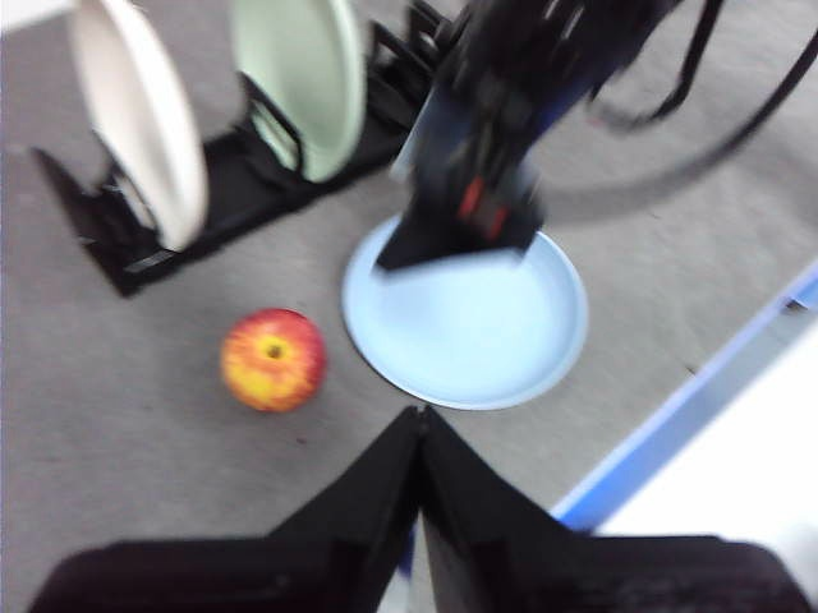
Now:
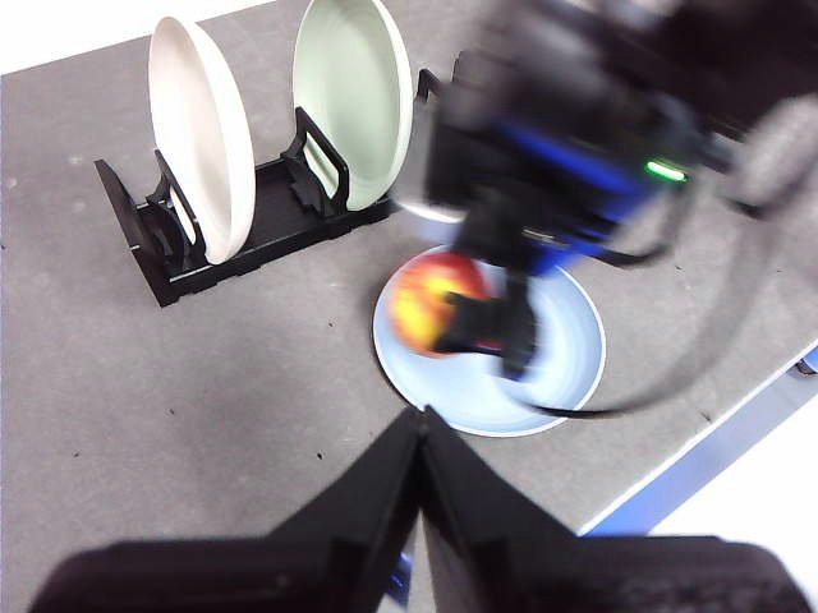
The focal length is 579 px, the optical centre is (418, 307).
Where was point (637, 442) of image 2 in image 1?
[620, 400]
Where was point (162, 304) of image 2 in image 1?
[124, 296]
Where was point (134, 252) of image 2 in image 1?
[88, 243]
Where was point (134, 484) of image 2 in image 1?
[113, 486]
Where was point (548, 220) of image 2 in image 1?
moved
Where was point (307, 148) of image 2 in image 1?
[258, 117]
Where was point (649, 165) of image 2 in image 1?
moved
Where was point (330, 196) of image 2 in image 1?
[289, 167]
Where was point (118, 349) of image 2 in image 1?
[82, 347]
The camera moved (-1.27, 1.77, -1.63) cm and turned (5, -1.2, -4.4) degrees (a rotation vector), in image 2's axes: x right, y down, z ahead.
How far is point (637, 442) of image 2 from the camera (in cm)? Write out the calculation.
Same point in image 1: (620, 400)
Lens distortion: small
With the camera's turn undone = (620, 400) rotated by (-5, 1.2, 4.4) degrees = (628, 470)
Shift in y = 470 - 442 = 28 px
Pixels from centre = 470 - 307 = 163 px
Depth = (focal length * move down - pixels from centre * move ahead) / shift = (579 * 1.77 - 163 * (-1.63)) / 28 = (1024.83 - (-265.69)) / 28 = 1290.52 / 28 = 46.1 cm
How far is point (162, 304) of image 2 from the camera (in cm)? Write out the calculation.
Same point in image 1: (124, 296)
Lens distortion: small
With the camera's turn undone = (124, 296) rotated by (-5, 1.2, 4.4) degrees = (139, 325)
Shift in x = 139 - 162 = -23 px
Pixels from centre = 139 - 418 = -279 px
Depth = (focal length * move right - pixels from centre * move ahead) / shift = (579 * (-1.27) - (-279) * (-1.63)) / (-23) = (-735.33 - 454.77) / (-23) = -1190.1 / (-23) = 51.7 cm
